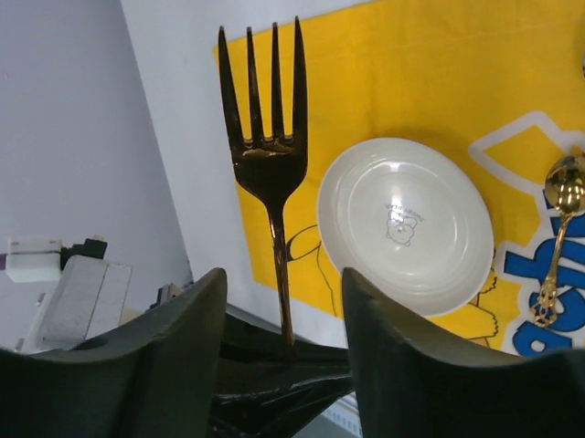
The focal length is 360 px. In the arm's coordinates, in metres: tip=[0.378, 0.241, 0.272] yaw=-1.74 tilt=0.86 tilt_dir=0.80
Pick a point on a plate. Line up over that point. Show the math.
Plate: pixel (403, 218)
Going straight down, the gripper lands at: (480, 161)
Gap right in the image ~ -0.063 m
Gap up in the image ~ -0.075 m
Image right, in the arm's axes = (cos(yaw), sin(yaw)) = (cos(-1.74), sin(-1.74)) = (-0.168, -0.986)
Image up, in the arm's axes = (-sin(yaw), cos(yaw)) = (0.986, -0.168)
Move = gap right * image right + gap up * image up = -0.063 * (-0.168, -0.986) + (-0.075) * (0.986, -0.168) = (-0.063, 0.075) m
Goal = tip + move = (0.378, 0.241) + (-0.063, 0.075) = (0.315, 0.316) m
Distance to move = sqrt((-0.063)**2 + 0.075**2) = 0.098 m
Lined up to begin with (within 0.02 m)? 0.098 >= 0.02, so no
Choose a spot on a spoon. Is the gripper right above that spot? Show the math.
Spoon: pixel (565, 178)
Going straight down, the gripper lands at: (480, 161)
Gap right in the image ~ 0.065 m
Gap up in the image ~ 0.003 m
Image right, in the arm's axes = (cos(yaw), sin(yaw)) = (cos(-1.74), sin(-1.74)) = (-0.168, -0.986)
Image up, in the arm's axes = (-sin(yaw), cos(yaw)) = (0.986, -0.168)
Move = gap right * image right + gap up * image up = 0.065 * (-0.168, -0.986) + 0.003 * (0.986, -0.168) = (-0.008, -0.065) m
Goal = tip + move = (0.378, 0.241) + (-0.008, -0.065) = (0.370, 0.176) m
Distance to move = sqrt((-0.008)**2 + (-0.065)**2) = 0.065 m
Lined up (within 0.02 m)? 0.065 >= 0.02, so no
